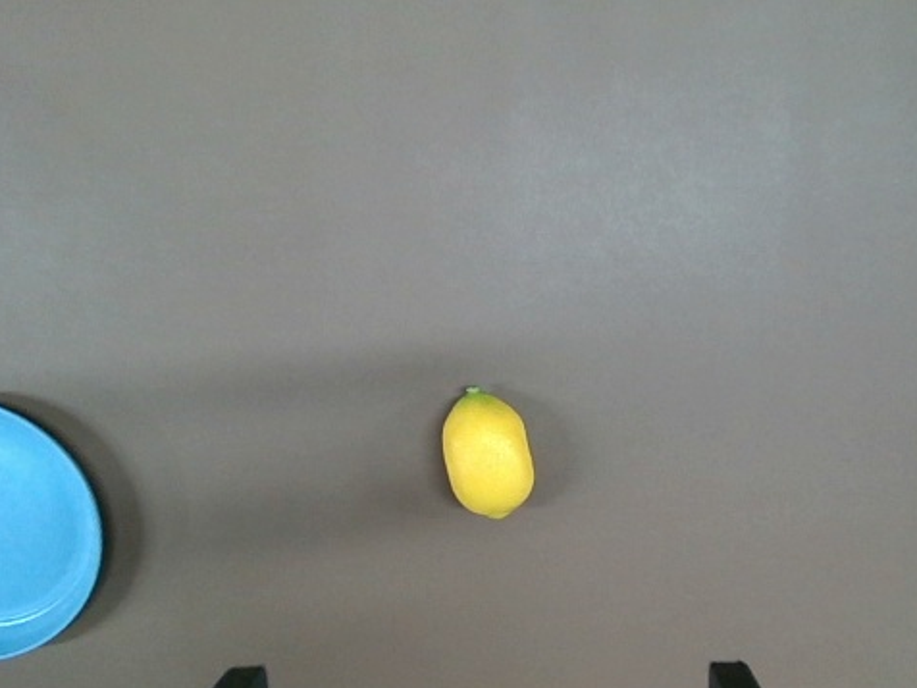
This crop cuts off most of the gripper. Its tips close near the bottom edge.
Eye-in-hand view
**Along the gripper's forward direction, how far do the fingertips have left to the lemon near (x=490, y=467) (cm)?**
Something like 32.9 cm.

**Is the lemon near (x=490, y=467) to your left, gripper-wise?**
Yes

